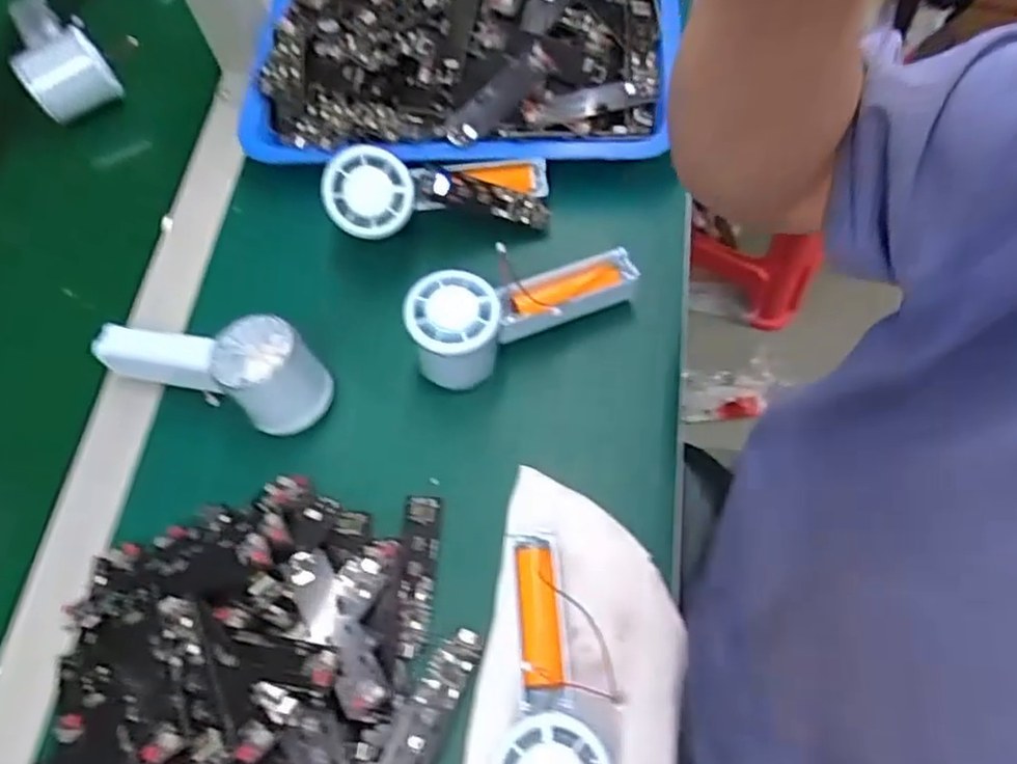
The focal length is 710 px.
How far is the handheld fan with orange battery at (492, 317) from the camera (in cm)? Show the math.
Endpoints: (419, 371), (628, 254)
Real size ≈ 15.1 cm
Size in the image = √((628 - 419)² + (371 - 254)²) = 240 px
Depth = focal length × real size / size in the image = 710 × 15.1 / 240 = 44.7 cm
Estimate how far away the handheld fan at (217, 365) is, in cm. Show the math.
Endpoints: (104, 325), (326, 412)
Real size ≈ 15.0 cm
Size in the image = √((326 - 104)² + (412 - 325)²) = 238 px
Depth = focal length × real size / size in the image = 710 × 15.0 / 238 = 44.7 cm
